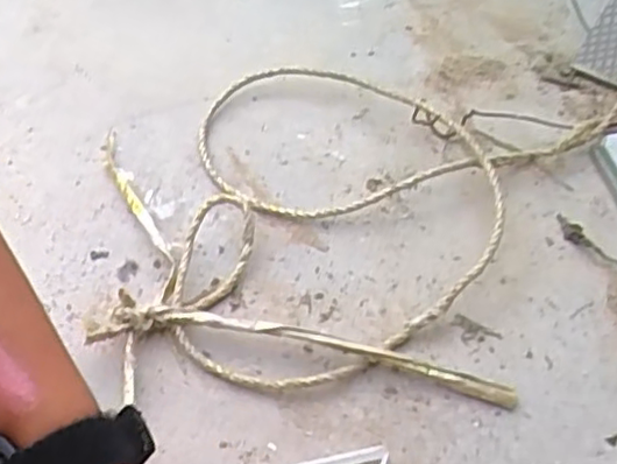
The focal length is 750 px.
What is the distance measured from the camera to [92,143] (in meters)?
0.63

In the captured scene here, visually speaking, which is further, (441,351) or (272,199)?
(272,199)

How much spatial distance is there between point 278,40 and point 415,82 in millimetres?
138

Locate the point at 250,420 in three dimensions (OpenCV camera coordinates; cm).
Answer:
(-3.7, 12.1, 47.7)

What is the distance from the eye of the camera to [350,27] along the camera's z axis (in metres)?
0.74

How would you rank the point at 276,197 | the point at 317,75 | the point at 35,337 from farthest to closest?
1. the point at 317,75
2. the point at 276,197
3. the point at 35,337

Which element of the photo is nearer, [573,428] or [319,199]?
[573,428]

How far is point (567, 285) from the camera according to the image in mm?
531

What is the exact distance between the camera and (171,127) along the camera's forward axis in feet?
2.10

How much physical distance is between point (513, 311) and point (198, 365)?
0.22 m

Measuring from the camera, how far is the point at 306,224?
569 mm

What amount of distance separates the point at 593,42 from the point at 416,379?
36.7cm

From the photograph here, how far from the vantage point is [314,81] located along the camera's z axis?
2.164 ft

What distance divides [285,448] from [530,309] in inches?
7.61

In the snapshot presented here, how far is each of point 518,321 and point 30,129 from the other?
43.0cm

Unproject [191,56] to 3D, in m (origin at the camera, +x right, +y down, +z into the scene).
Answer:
(-0.111, -0.167, 0.715)

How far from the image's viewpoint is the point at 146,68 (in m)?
0.70

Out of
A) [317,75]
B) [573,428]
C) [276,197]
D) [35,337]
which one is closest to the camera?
[35,337]

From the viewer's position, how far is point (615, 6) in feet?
2.22

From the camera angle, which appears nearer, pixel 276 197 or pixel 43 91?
pixel 276 197

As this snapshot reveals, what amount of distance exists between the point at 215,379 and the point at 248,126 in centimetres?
23.5

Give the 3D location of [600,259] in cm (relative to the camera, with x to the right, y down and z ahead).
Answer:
(20.8, 2.0, 54.3)

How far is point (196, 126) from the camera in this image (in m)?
0.63
